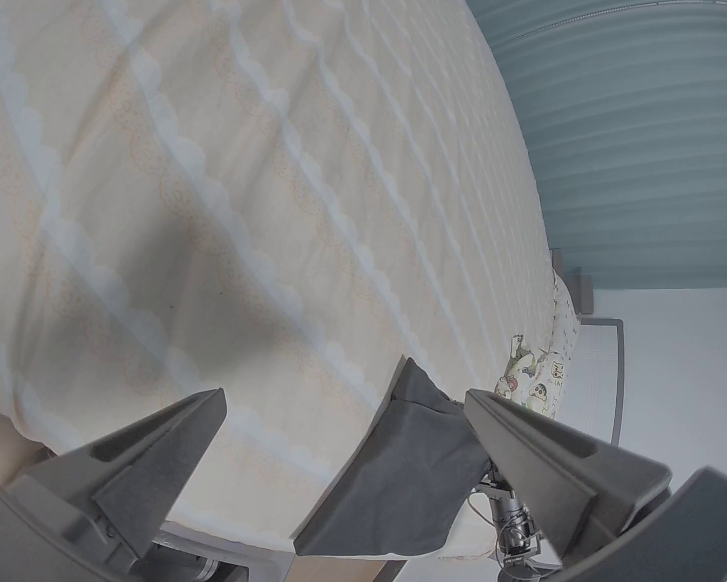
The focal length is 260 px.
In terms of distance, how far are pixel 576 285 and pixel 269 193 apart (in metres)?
2.075

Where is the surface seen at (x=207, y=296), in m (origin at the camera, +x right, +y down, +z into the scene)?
(-0.082, 0.004, 0.123)

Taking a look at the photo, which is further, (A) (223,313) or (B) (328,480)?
(B) (328,480)

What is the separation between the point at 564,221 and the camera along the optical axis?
54.42 inches

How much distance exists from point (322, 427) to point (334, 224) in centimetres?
15.2

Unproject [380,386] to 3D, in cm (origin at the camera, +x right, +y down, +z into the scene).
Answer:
(1.6, 8.6, 23.2)

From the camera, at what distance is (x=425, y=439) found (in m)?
0.265

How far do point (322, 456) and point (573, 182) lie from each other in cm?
172.5

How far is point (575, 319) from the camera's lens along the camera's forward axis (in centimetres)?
137.1

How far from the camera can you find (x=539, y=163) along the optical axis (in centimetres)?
120.2

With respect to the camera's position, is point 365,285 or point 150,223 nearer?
point 150,223

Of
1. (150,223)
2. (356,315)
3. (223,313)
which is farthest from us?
(356,315)

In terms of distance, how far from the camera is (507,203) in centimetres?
57.3

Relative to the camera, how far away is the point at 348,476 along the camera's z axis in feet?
0.651

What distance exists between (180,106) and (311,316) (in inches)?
5.96

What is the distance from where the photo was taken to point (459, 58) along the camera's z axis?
1.366 feet

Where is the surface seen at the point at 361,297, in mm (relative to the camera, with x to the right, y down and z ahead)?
(-1, 5, 210)

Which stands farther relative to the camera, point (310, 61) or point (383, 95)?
point (383, 95)

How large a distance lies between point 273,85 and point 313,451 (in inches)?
10.40

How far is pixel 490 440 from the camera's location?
0.249 ft

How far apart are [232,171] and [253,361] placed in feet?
0.365

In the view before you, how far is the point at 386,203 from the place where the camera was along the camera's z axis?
229mm

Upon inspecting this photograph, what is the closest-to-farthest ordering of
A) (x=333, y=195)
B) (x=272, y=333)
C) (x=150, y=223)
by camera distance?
1. (x=150, y=223)
2. (x=272, y=333)
3. (x=333, y=195)
